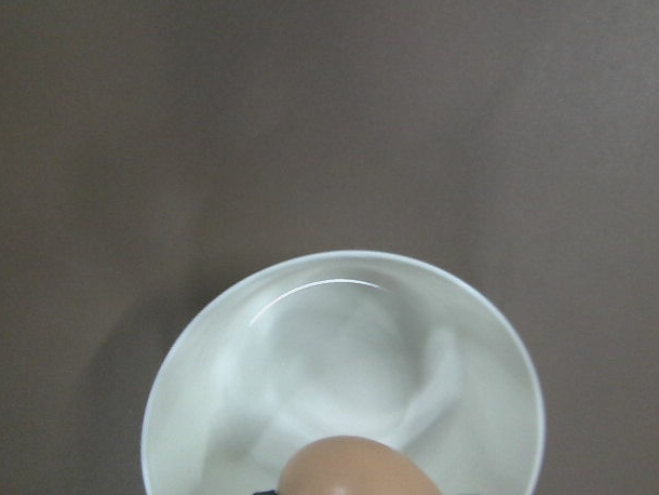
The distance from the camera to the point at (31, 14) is 6.6 inches.
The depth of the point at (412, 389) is 7.4 inches.
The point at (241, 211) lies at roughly 7.1 inches from the camera.
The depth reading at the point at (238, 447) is 7.2 inches.
